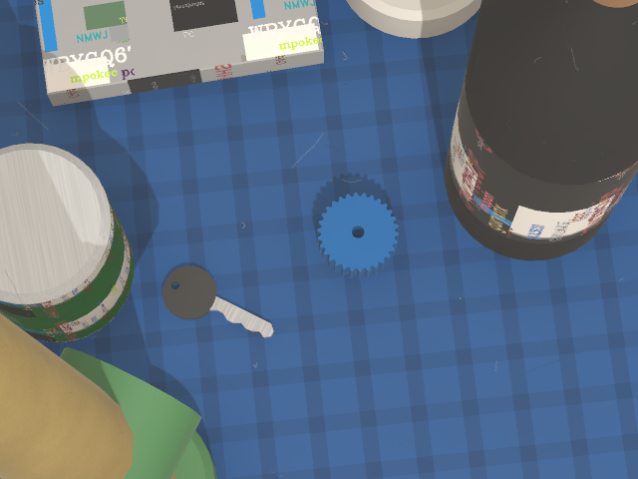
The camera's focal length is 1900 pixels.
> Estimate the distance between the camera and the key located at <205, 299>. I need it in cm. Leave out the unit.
94.6
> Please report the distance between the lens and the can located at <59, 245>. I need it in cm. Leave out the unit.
84.3
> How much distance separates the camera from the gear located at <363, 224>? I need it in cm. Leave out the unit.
93.9
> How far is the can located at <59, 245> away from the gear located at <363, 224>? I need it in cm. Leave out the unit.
16.8
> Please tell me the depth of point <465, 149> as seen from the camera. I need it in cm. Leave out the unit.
85.4
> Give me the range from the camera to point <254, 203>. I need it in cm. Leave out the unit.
96.0
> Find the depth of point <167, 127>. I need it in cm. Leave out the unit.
96.9
